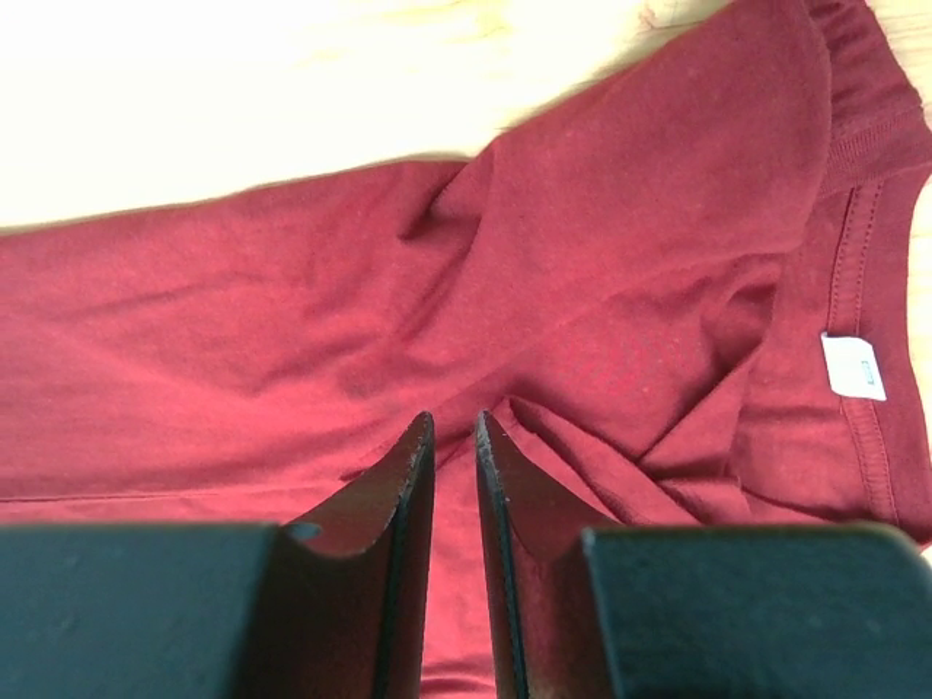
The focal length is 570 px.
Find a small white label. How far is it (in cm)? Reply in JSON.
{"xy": [849, 356], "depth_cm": 21.5}
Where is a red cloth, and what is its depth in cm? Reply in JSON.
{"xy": [622, 280], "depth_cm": 21.0}
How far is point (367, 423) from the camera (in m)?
0.256
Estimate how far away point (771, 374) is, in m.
0.234
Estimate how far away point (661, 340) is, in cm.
22.3
